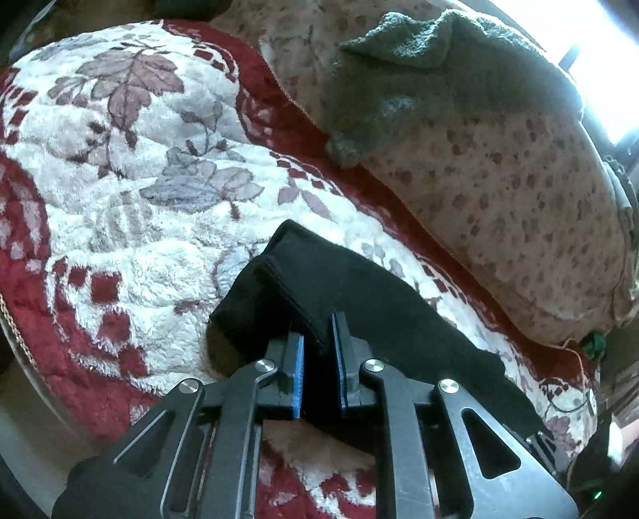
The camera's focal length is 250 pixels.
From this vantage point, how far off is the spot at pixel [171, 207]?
19.6cm

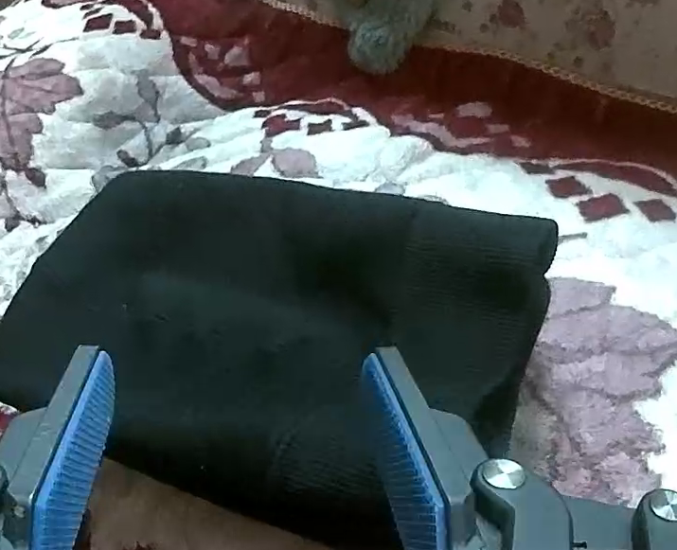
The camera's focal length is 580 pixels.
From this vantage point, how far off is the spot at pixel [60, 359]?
23.4cm

